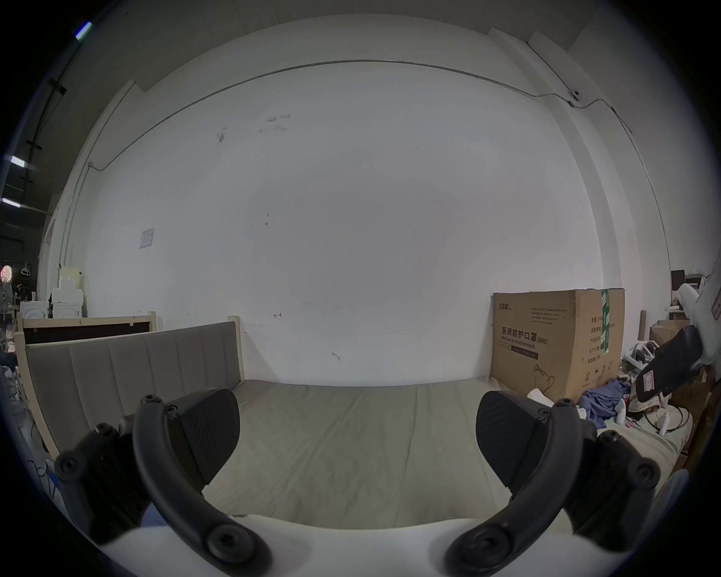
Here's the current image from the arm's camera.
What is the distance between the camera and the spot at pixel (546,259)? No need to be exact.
111 cm

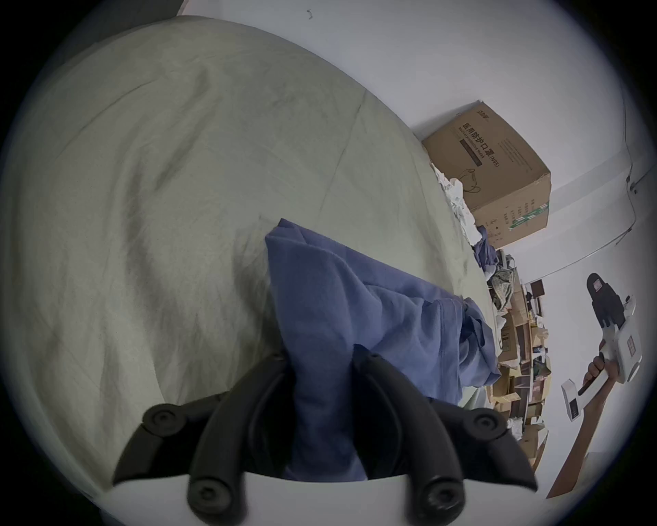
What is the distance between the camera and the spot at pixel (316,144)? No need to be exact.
20 cm

